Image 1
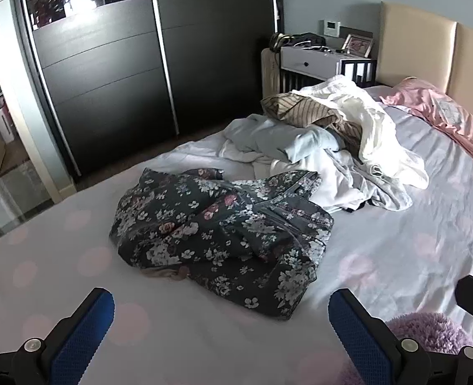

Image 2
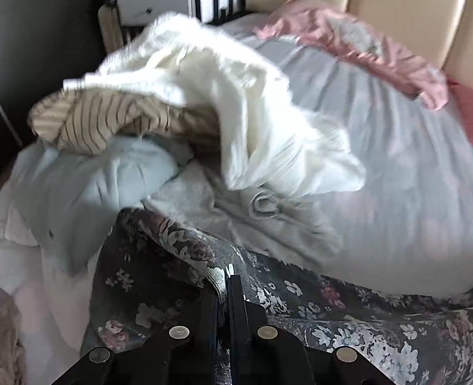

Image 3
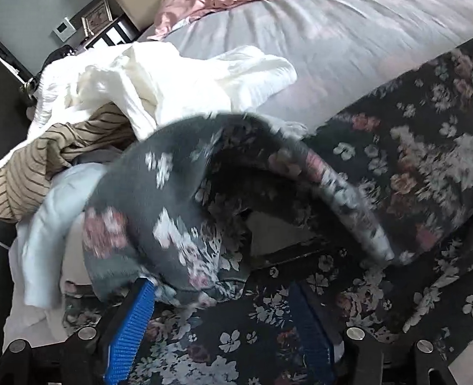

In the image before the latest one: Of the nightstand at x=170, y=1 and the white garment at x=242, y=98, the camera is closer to the white garment.
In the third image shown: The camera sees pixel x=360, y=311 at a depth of 14.5 centimeters.
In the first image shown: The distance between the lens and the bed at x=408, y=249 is 39.0 centimeters.
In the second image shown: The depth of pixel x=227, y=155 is 24.6 centimeters.
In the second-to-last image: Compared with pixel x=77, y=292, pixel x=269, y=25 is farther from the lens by 49.2 centimeters.
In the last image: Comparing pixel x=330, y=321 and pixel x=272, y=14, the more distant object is pixel x=272, y=14.
